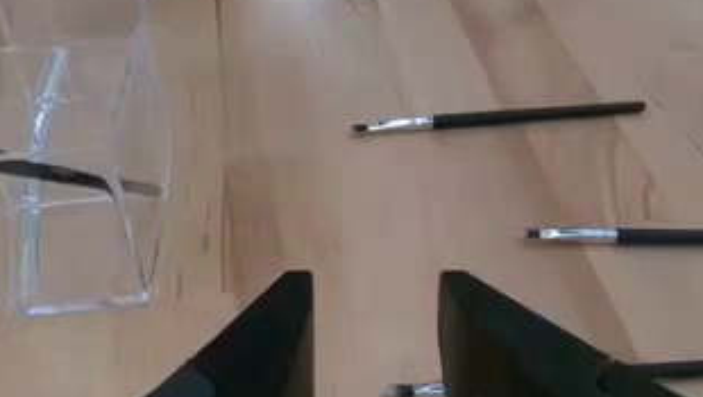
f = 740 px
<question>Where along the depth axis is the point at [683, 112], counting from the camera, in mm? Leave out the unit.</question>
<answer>361</answer>
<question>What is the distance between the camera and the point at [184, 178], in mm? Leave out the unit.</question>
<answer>317</answer>
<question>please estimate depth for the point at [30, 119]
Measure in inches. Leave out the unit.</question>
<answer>13.4</answer>
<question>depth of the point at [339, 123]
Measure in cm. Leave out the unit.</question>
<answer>34.5</answer>
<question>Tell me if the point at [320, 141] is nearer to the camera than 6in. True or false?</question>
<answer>false</answer>
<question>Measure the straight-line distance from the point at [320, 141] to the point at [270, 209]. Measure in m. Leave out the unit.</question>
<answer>0.047</answer>
